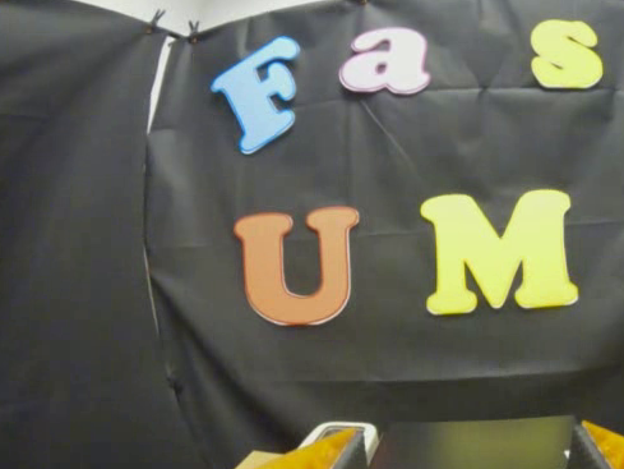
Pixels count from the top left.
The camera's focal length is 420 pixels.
1. I'm trying to tell which is farther from the camera, the spot at 597,408 or the spot at 289,152. Answer in a sentence.
The spot at 289,152, it's more distant.
2. What is the true 3D distance from the spot at 292,96 to the spot at 582,18? Answer in a sentence.
The distance is about 880 millimeters.
3. Find the depth of the spot at 292,96. Tell me briefly.
Maybe 1133 millimeters.
4. How far into the scene is the spot at 462,123, counting from the camera? Answer in a sentence.
That's 957 millimeters.
5. distance from camera to the spot at 313,220? Answer in a sentence.
It's about 1033 millimeters away.
6. Range to the spot at 361,175? Tell me briefly.
Roughly 1018 millimeters from the viewpoint.
7. Depth reading at the spot at 582,18? Answer in a sentence.
Its depth is about 896 millimeters.
